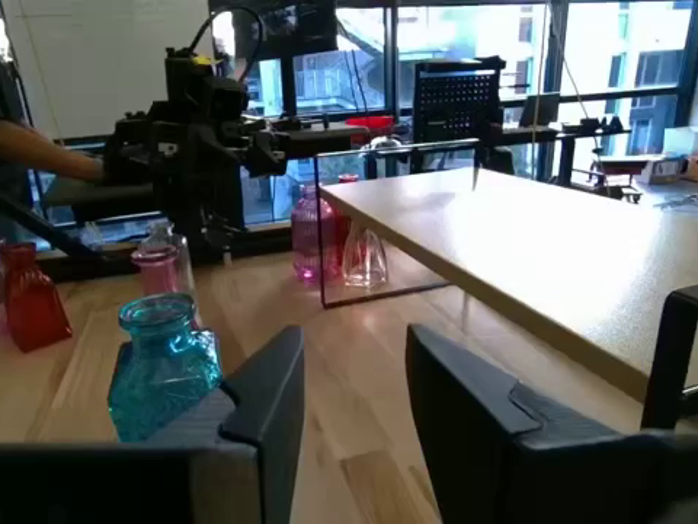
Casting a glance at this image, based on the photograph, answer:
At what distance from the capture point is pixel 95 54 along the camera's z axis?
282.4 centimetres

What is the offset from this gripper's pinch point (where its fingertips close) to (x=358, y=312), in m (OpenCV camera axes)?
(0.008, 0.040, 0.447)

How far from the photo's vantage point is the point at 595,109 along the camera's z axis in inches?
179.73

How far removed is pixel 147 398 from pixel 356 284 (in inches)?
15.42

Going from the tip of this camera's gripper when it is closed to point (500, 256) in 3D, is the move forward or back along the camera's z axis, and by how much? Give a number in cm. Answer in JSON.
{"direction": "forward", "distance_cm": 18.4}

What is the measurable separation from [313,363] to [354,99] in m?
3.499

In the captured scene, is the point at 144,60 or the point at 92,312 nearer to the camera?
the point at 92,312

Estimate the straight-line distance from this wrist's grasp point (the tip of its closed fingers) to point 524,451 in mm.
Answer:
54

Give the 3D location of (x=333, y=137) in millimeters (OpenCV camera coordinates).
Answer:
(-40, -311, 1180)

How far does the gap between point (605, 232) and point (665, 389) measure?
191mm

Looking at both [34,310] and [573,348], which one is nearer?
[573,348]

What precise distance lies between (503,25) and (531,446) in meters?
4.544

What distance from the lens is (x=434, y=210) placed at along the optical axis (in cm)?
40.8

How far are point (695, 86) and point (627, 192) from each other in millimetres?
2469

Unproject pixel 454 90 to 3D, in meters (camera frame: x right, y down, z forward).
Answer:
(0.510, -0.835, 2.340)

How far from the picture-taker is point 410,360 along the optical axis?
0.324 ft

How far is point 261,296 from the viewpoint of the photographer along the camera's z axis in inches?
23.95

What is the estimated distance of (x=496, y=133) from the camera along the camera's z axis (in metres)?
2.514

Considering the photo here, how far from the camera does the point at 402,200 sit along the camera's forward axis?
1.467 feet

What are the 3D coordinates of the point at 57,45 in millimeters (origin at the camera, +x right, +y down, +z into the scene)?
(-1805, -1338, 2760)

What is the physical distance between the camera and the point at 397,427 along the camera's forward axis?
14.52 inches

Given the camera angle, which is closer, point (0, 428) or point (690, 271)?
point (690, 271)

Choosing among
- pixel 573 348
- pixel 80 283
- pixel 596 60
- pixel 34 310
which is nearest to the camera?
pixel 573 348

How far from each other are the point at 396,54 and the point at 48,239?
11.491 feet

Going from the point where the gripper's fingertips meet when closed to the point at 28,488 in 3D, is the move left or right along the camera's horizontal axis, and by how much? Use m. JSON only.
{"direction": "left", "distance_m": 0.026}

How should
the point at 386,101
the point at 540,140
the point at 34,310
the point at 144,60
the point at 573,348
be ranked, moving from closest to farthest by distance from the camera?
the point at 573,348, the point at 34,310, the point at 540,140, the point at 144,60, the point at 386,101

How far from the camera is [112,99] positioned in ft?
9.539
